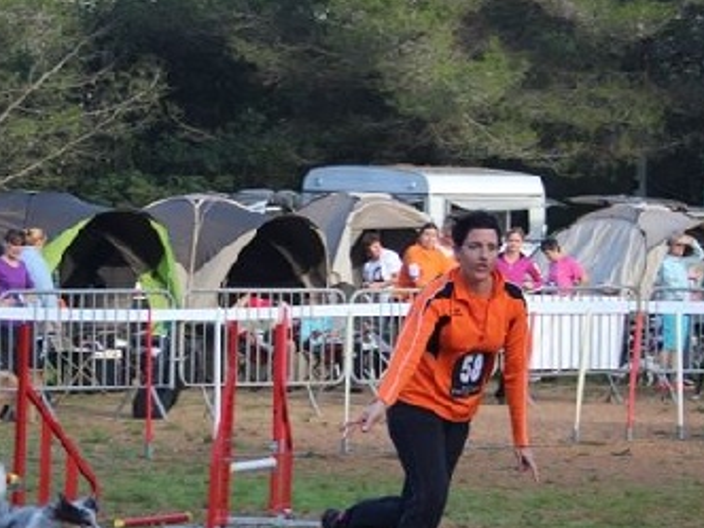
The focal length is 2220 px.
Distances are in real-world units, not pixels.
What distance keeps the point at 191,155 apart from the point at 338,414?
2062 centimetres

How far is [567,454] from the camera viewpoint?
16465 millimetres

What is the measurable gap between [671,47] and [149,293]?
22664mm

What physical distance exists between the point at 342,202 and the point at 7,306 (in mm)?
8328

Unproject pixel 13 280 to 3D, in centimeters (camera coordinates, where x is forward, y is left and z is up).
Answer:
(1954, 299, -15)

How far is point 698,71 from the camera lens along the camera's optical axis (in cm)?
4041

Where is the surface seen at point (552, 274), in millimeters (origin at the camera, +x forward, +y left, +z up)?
(22116, -1993, -107)

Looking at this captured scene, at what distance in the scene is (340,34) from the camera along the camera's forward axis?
1454 inches

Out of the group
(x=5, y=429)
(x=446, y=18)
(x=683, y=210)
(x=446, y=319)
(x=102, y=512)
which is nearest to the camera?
(x=446, y=319)

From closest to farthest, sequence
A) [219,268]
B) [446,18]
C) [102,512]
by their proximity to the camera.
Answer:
[102,512] < [219,268] < [446,18]

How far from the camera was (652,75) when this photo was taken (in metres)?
40.1

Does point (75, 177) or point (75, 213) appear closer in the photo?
point (75, 213)

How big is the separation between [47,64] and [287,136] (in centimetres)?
569

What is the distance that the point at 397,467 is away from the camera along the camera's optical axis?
15.4m

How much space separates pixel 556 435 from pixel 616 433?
2.11ft

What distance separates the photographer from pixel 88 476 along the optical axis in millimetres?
10164

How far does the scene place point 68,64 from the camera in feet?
118

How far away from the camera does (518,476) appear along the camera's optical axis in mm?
14997

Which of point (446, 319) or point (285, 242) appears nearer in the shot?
point (446, 319)

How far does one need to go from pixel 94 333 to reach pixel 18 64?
17.0 metres

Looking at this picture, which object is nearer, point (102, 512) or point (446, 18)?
point (102, 512)

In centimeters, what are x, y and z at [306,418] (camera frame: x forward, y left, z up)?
(1910, 39, -134)

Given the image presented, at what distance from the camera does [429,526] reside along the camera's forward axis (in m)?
8.83
